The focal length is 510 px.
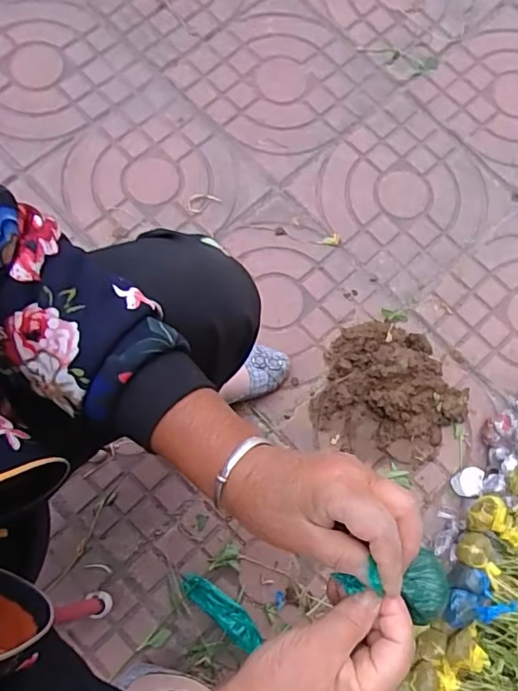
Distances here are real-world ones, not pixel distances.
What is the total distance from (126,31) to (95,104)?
147 millimetres

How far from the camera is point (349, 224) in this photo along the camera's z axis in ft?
2.994

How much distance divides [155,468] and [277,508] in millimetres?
529

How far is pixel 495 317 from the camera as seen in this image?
84.9 cm

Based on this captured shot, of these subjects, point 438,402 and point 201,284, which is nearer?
point 201,284

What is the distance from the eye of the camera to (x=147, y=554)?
2.357ft

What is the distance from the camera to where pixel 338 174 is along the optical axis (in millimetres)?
951

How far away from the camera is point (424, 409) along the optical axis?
30.71 inches

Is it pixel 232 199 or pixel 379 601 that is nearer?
pixel 379 601

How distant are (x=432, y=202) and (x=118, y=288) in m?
0.731

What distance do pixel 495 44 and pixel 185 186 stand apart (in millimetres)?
642

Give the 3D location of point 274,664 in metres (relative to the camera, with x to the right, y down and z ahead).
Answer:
(0.008, 0.172, 0.243)

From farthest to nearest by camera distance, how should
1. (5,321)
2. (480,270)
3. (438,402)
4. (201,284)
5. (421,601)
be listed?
(480,270)
(438,402)
(201,284)
(5,321)
(421,601)

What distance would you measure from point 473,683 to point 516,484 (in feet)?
0.887

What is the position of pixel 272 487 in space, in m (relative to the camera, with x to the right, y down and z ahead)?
(0.009, 0.082, 0.275)

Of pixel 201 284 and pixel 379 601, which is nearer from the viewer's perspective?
pixel 379 601

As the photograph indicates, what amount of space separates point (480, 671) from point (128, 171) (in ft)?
3.078

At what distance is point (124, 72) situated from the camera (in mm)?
1013

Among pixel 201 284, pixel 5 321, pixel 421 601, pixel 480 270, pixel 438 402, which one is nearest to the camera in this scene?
pixel 421 601

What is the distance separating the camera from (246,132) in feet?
3.209

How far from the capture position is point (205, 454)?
0.989ft

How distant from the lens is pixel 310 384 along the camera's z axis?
2.671 ft

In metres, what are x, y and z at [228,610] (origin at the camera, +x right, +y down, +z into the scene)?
(-0.043, 0.387, 0.675)
